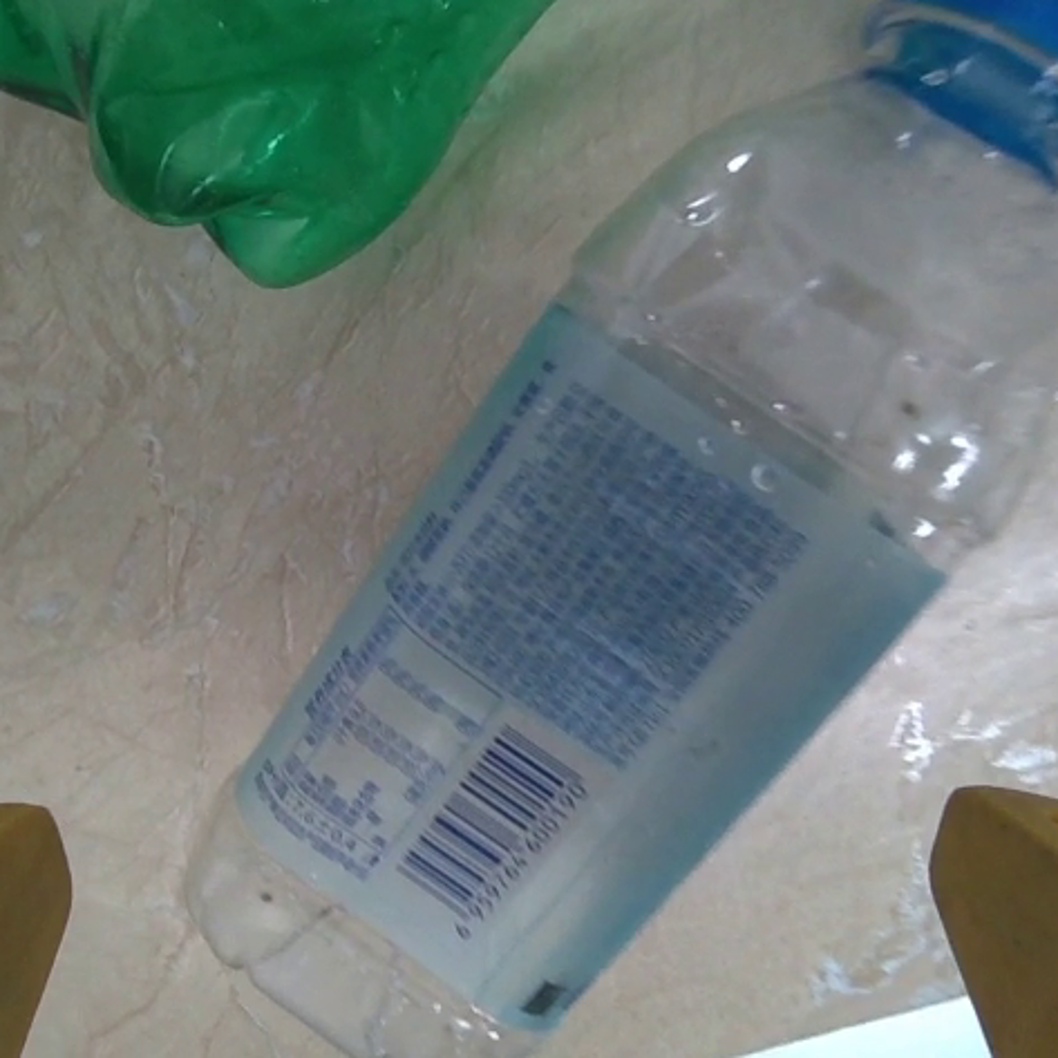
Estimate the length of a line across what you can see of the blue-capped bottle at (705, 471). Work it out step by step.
Physical size ~ 4.9 cm
Endpoints: (519, 349), (917, 611)
Size in the image = sqrt((917 - 519)**2 + (611 - 349)**2) = 476 px
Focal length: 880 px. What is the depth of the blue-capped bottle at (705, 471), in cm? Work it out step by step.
Depth = focal length * physical size / size in the image = 880 * 4.9 / 476 = 9.1 cm
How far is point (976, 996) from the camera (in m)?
0.09
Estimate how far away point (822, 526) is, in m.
0.09
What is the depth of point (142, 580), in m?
0.17
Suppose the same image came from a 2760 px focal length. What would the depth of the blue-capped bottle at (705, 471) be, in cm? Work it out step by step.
Depth = focal length * physical size / size in the image = 2760 * 4.9 / 476 = 28.4 cm
